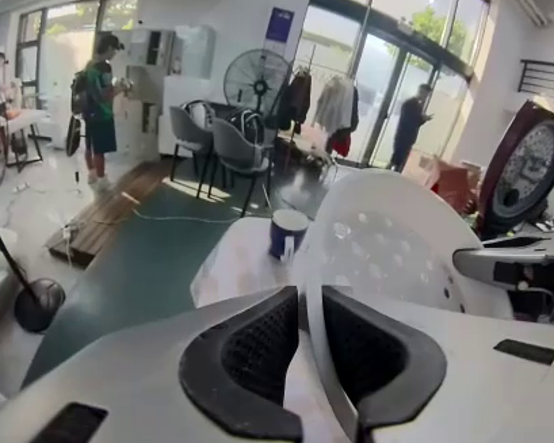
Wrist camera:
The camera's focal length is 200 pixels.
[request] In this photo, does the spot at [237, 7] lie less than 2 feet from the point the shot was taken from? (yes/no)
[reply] No
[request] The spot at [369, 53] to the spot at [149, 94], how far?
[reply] Best guess: 10.5 feet.
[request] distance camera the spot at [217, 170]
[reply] I'd say 6.9 feet.
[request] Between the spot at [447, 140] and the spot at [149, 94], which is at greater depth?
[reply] It's the spot at [447, 140].
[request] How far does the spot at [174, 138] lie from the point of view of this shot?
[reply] Maybe 7.8 feet.
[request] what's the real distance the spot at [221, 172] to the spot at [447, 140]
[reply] I'd say 14.3 feet.
